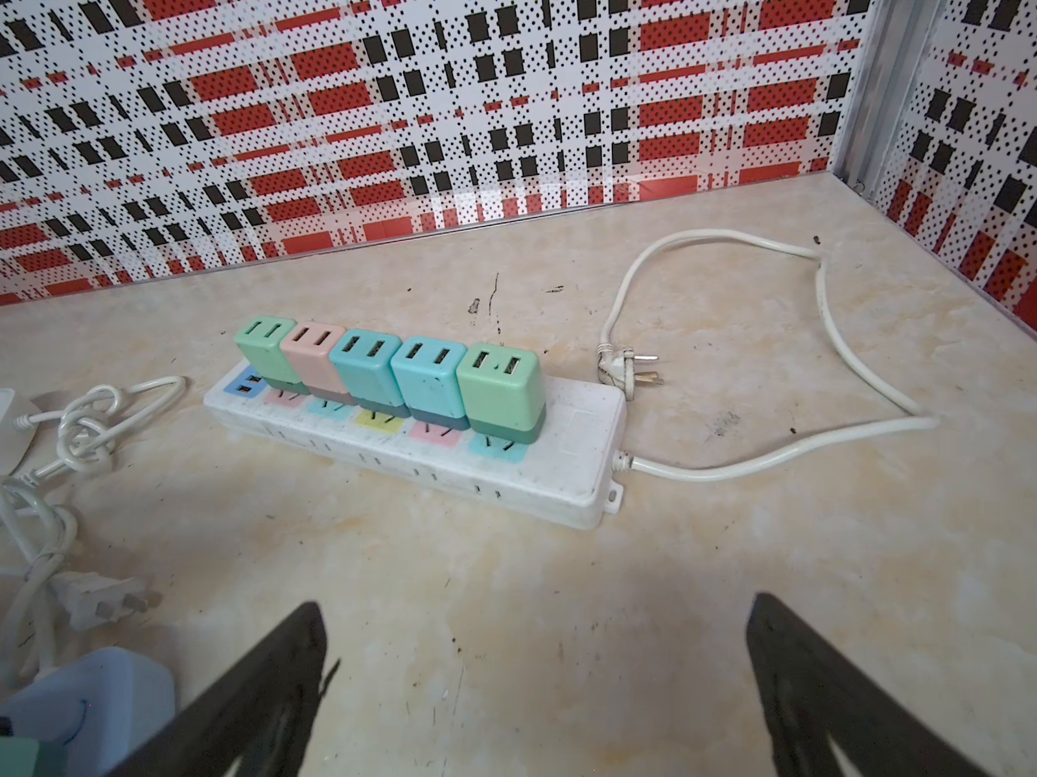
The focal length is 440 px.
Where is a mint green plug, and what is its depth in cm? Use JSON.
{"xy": [499, 373], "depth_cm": 22.1}
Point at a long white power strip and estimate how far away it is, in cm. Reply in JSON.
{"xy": [546, 478], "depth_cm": 22.9}
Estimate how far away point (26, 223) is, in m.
0.561
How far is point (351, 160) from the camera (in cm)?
53.1
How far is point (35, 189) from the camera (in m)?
0.535
